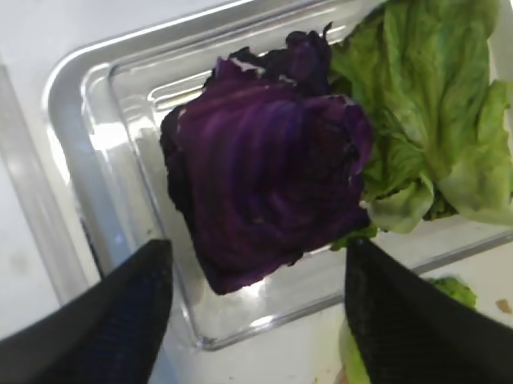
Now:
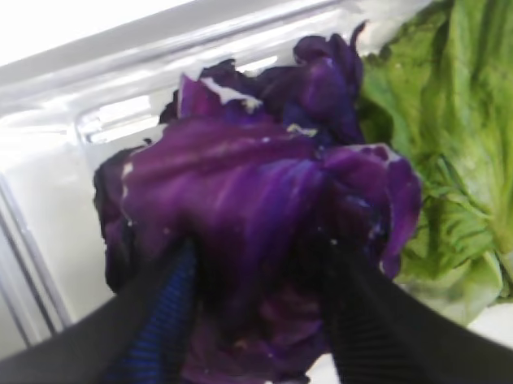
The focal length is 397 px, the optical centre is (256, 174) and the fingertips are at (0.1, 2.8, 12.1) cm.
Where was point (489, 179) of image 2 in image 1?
[419, 123]
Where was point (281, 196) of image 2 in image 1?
[278, 123]
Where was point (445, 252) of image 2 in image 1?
[391, 172]
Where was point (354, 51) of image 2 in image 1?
[325, 41]
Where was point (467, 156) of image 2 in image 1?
[403, 107]
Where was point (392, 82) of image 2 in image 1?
[352, 63]
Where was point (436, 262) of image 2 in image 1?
[386, 180]
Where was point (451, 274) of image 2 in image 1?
[401, 193]
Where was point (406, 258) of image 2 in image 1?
[367, 182]
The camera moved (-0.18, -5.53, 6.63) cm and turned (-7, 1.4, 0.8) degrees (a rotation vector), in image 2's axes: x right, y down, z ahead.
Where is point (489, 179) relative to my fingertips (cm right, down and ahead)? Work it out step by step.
Match in image 1: (419, 123)
Lens distortion: small
Corrected for the turn = (419, 123) rotated by (7, -1.4, -0.8) degrees = (410, 71)
Disparity in y = 71 - 179 = -108 px
Pixels from centre = 71 - 174 = -103 px
Depth = (focal length × move down - pixels from centre × move ahead) / disparity = (397 × (-5.53) - (-103) × 6.63) / (-108) = (-2195.41 - (-682.89)) / (-108) = -1512.52 / (-108) = 14.0 cm
Right of the camera = (x - centre x) × depth / focal length = (489 - 256) × 14.0 / 397 = 8.2 cm
Down from the camera = (y - centre y) × depth / focal length = (179 - 174) × 14.0 / 397 = 0.2 cm
From the fingertips = (right, down, depth) - fingertips = (8.2, 0.2, 14.0) - (0.1, 2.8, 12.1) = (8.1, -2.6, 1.9) cm
Between the fingers? no
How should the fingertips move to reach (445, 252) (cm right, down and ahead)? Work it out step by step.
Match in image 1: (391, 172)
Lens distortion: small
Corrected for the turn = (391, 172) rotated by (7, -1.4, -0.8) degrees = (381, 122)
Disparity in y = 122 - 252 = -130 px
Pixels from centre = 122 - 174 = -52 px
Depth = (focal length × move down - pixels from centre × move ahead) / disparity = (397 × (-5.53) - (-52) × 6.63) / (-130) = (-2195.41 - (-344.76)) / (-130) = -1850.65 / (-130) = 14.2 cm
Right of the camera = (x - centre x) × depth / focal length = (445 - 256) × 14.2 / 397 = 6.8 cm
Down from the camera = (y - centre y) × depth / focal length = (252 - 174) × 14.2 / 397 = 2.8 cm
From the fingertips = (right, down, depth) - fingertips = (6.8, 2.8, 14.2) - (0.1, 2.8, 12.1) = (6.7, 0.0, 2.1) cm
Between the fingers? no
